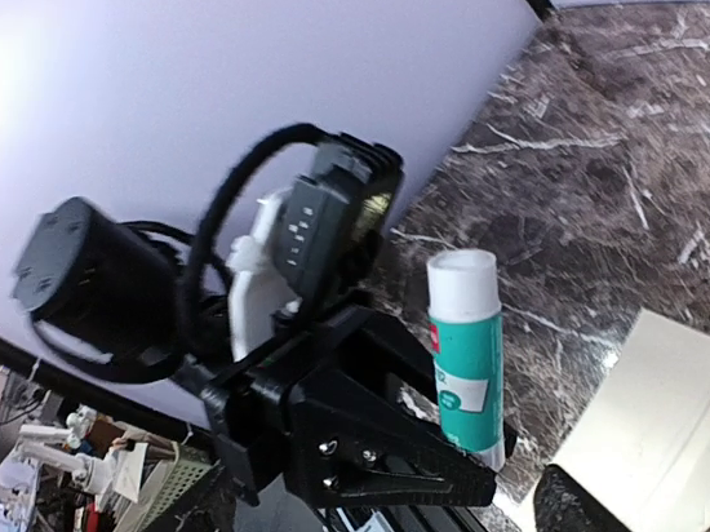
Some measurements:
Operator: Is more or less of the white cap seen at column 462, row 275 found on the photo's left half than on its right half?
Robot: less
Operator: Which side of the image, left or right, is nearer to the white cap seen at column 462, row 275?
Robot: right
